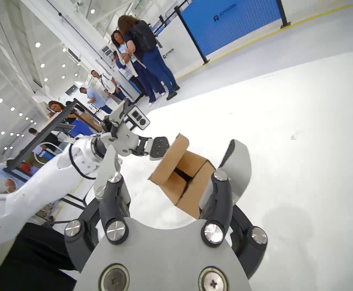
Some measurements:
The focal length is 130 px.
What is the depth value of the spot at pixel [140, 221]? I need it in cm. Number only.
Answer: 32.4
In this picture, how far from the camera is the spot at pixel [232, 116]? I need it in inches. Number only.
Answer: 13.5
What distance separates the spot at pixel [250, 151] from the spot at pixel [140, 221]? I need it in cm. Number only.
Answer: 29.4
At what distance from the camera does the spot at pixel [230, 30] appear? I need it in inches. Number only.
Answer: 85.9
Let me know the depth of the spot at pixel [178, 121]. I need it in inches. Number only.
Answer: 20.5
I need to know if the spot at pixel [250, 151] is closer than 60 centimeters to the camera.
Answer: yes
